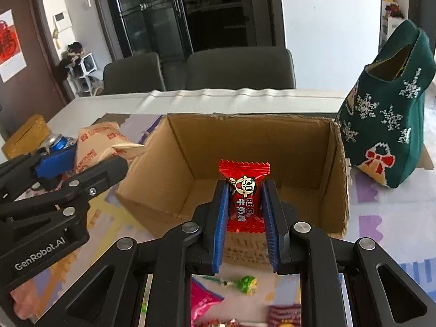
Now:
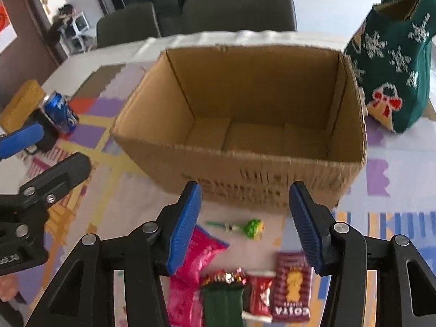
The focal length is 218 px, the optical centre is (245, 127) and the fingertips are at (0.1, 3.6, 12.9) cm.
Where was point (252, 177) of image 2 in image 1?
[243, 243]
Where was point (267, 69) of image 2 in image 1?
[263, 137]
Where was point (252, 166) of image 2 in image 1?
[242, 236]
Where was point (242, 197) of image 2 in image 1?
[236, 257]
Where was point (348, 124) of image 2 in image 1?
[335, 192]
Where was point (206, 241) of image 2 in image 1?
[202, 294]
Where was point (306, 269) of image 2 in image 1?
[297, 321]
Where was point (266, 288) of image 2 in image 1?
out of view
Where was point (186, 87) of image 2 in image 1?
[186, 149]
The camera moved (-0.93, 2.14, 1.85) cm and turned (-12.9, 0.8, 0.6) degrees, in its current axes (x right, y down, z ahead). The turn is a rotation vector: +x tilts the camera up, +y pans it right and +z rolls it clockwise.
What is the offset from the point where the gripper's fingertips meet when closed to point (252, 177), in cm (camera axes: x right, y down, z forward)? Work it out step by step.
Match in image 1: (243, 243)
Lens distortion: large, but it has little effect on this depth
Corrected for the turn = (243, 243) rotated by (12.9, -0.8, -0.6) degrees = (241, 186)
Parallax in x = 241 - 252 = -11 px
Pixels from centre = 241 - 245 = -4 px
Depth = (focal length × move right - pixels from centre × move ahead) / parallax = (218 × (-0.93) - (-4) × 1.85) / (-11) = (-202.74 - (-7.4)) / (-11) = -195.34 / (-11) = 17.8 cm
Right of the camera = (x - centre x) × depth / focal length = (252 - 245) × 17.8 / 218 = 0.6 cm
Down from the camera = (y - centre y) × depth / focal length = (177 - 127) × 17.8 / 218 = 4.1 cm
Offset = (right, down, depth) - fingertips = (0.6, 4.1, 17.8) - (0.1, 3.6, 12.9) = (0.5, 0.5, 4.9) cm
If I closed now, would that point be between the fingertips? no
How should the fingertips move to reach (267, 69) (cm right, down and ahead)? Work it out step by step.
Match in image 1: (263, 137)
Lens distortion: too large to triangulate
Estimated depth ≈ 26.3 cm
Right of the camera ≈ 2.8 cm
Down from the camera ≈ -7.2 cm
Offset = (right, down, depth) - fingertips = (2.8, -7.2, 26.3) - (0.1, 3.6, 12.9) = (2.7, -10.8, 13.4) cm
If I closed now, would that point be between the fingertips? no
